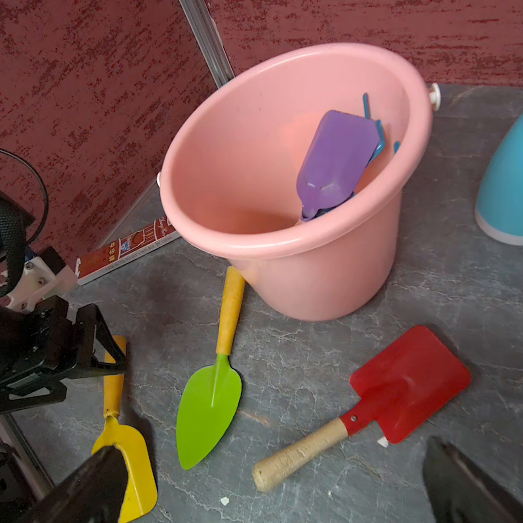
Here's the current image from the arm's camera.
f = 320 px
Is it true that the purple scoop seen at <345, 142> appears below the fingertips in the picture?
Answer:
no
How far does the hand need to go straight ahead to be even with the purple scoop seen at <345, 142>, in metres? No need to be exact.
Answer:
0.26 metres
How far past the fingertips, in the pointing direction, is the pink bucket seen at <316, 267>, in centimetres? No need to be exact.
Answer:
16 centimetres
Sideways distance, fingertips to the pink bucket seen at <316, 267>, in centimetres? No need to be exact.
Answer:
3 centimetres to the right
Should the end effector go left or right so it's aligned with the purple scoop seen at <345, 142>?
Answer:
right
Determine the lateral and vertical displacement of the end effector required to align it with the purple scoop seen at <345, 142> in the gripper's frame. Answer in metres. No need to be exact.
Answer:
0.07 metres to the right, then 0.06 metres up
